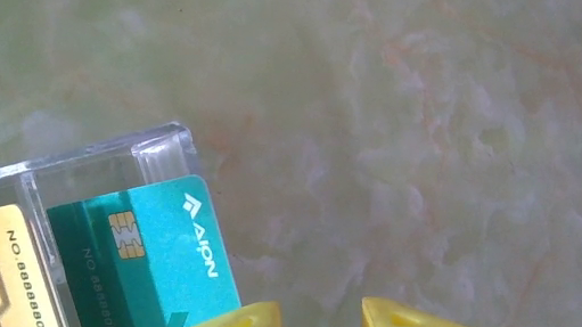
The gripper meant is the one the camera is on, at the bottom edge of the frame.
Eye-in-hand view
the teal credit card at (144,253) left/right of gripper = Left
